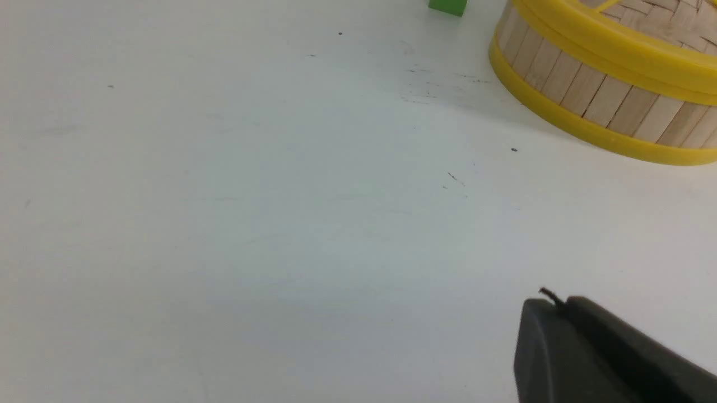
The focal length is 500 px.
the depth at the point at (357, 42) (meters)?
0.429
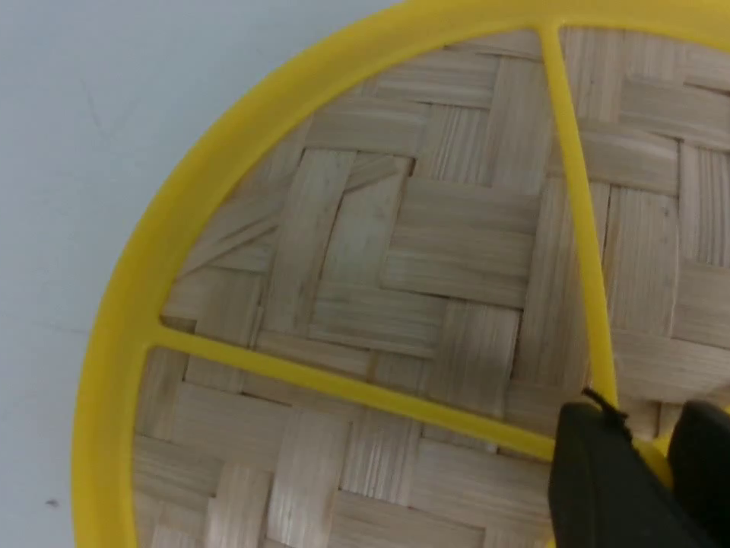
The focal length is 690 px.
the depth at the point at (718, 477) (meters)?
0.096
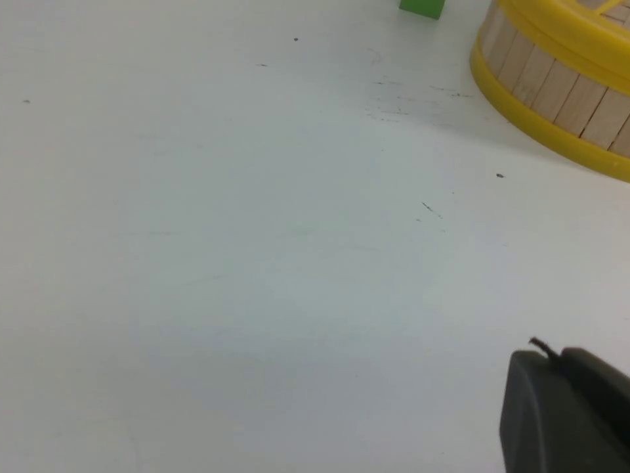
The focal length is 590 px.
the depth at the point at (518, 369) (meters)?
0.109
